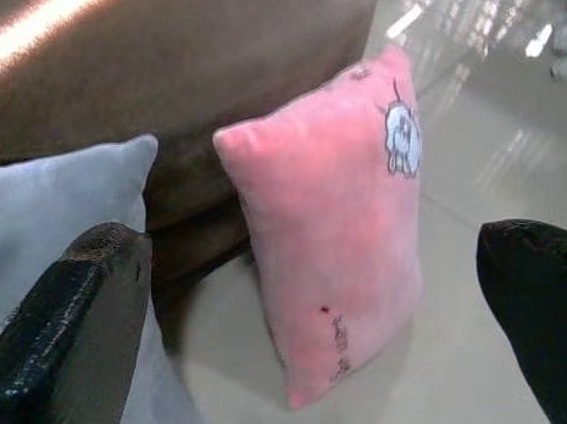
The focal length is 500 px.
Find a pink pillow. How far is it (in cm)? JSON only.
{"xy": [339, 233], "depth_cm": 50.1}
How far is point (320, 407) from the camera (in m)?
0.653
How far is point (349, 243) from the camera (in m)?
0.512
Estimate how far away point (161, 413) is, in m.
0.502
